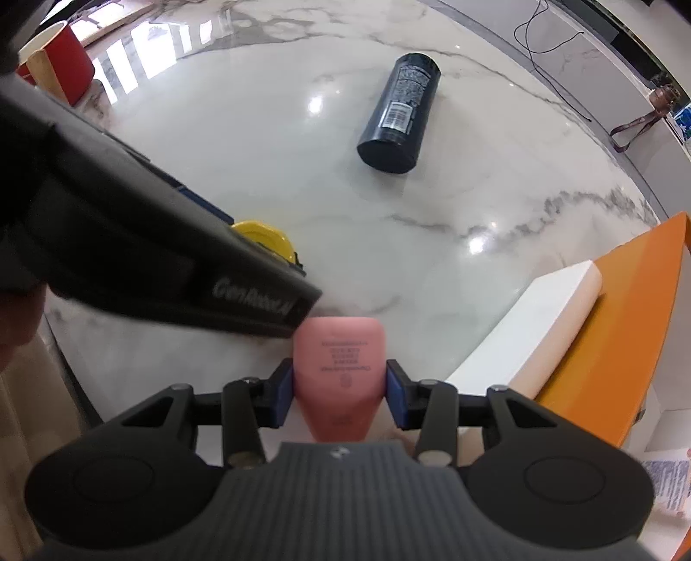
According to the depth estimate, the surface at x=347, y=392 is 12.9 centimeters from the camera.
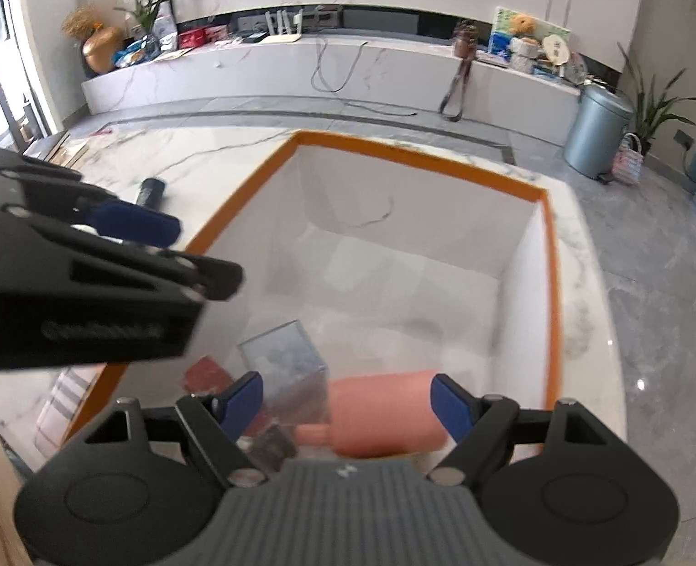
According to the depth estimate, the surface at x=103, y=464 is 5.3 centimeters from the camera.
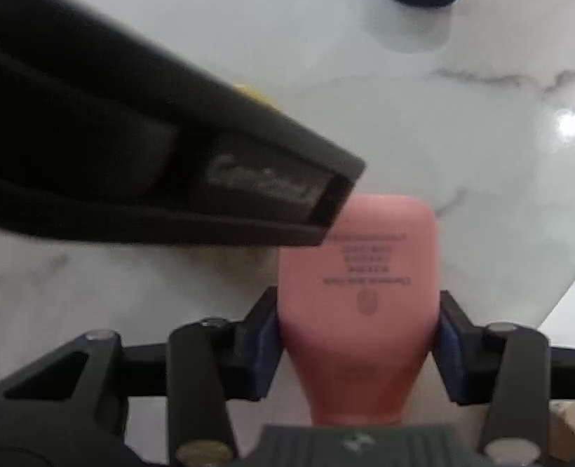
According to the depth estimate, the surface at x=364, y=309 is 12.9 centimeters from the camera.
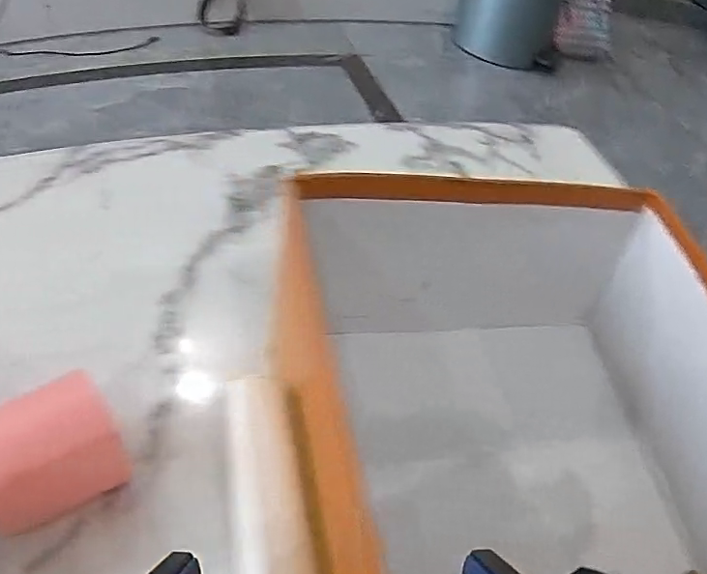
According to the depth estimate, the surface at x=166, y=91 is 137.3 centimeters from the camera.
